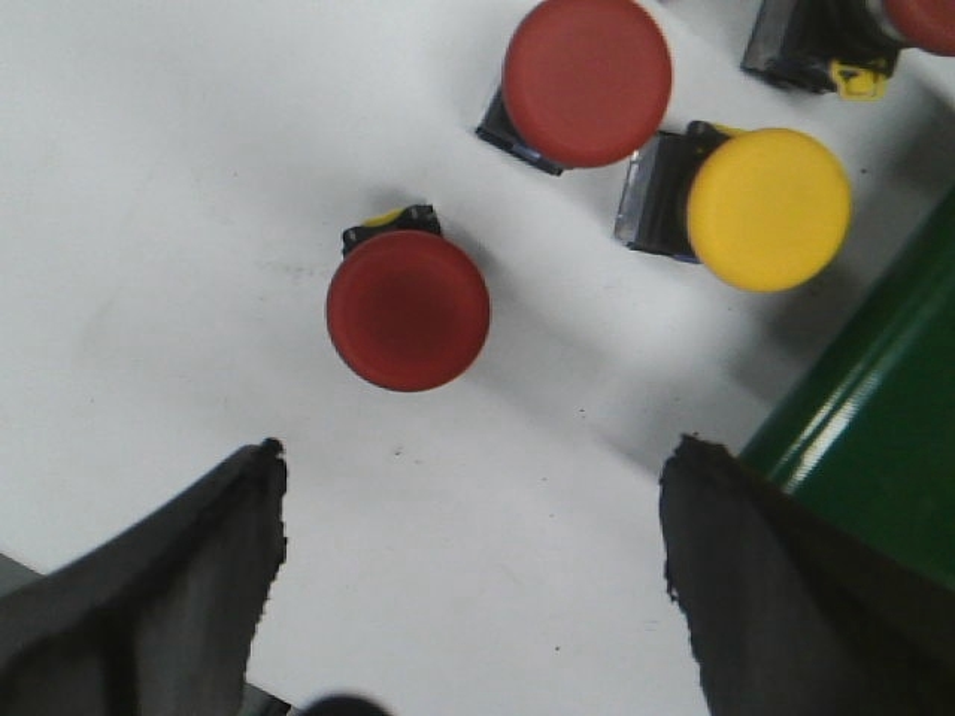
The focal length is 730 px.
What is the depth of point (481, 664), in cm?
28.0
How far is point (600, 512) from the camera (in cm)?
27.0
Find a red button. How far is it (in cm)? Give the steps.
Pixel: (409, 302)
Edges: (340, 266), (475, 356)
Size in the image = √((475 - 340)² + (356 - 266)²) = 162 px
Actual size ≈ 3.8 cm
Depth = focal length × actual size / size in the image = 730 × 3.8 / 162 = 17.1 cm
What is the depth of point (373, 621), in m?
0.272
